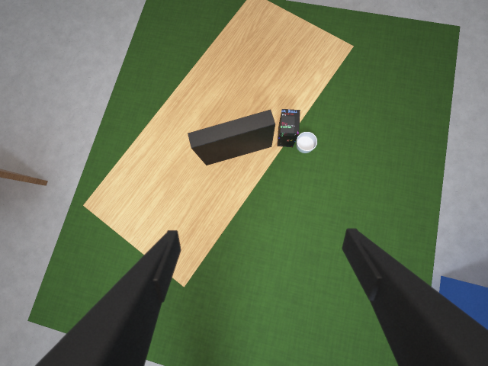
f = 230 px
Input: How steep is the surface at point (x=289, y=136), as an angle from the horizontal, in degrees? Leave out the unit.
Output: 89
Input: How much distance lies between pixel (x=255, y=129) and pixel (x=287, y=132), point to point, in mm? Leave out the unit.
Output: 76
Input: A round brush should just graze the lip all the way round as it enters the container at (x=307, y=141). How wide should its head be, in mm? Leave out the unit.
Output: 41
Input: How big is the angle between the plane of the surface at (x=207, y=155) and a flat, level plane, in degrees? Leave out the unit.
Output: 90
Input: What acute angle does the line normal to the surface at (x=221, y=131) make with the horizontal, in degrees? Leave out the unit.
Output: 90
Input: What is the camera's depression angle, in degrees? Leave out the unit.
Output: 79
